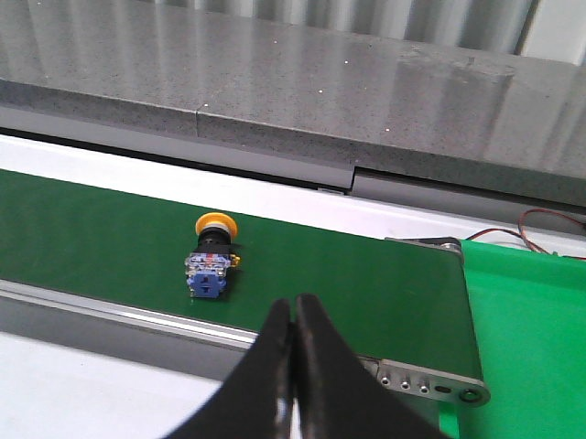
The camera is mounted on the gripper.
what's the real distance pixel (x=47, y=97) to pixel (x=233, y=73)
Options: 1.241 m | 0.260 m | 0.568 m
0.260 m
what's the real distance pixel (x=472, y=175) to pixel (x=390, y=208)
Options: 0.065 m | 0.170 m | 0.105 m
0.105 m
what's the real distance pixel (x=170, y=161) to pixel (x=361, y=138)
Options: 0.267 m | 0.450 m
0.267 m
I'd like the distance from the camera to pixel (x=191, y=283).
Options: 0.691 m | 0.328 m
0.328 m
Pixel (x=472, y=175) — depth?
Options: 0.995 m | 0.546 m
0.546 m
Which has the larger distance to the camera, pixel (x=233, y=73) or pixel (x=47, y=97)?
Options: pixel (x=233, y=73) | pixel (x=47, y=97)
pixel (x=233, y=73)
Quick one: depth of pixel (x=361, y=138)?
Options: 0.836 m | 0.555 m
0.555 m
